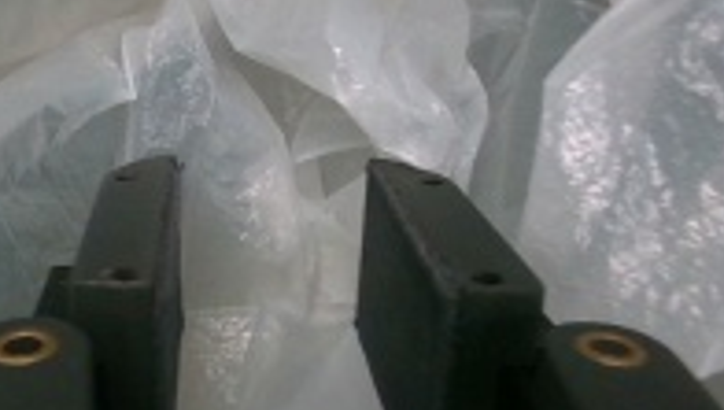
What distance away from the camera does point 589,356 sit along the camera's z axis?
82 mm

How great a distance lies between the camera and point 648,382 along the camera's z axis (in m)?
0.078

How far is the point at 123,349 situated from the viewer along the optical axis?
8.0 centimetres

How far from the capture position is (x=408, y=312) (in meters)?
0.095

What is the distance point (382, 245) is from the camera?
107 millimetres

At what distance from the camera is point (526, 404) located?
0.084 m

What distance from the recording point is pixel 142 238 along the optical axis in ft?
0.291

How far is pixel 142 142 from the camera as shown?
146mm

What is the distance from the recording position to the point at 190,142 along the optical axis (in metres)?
0.147
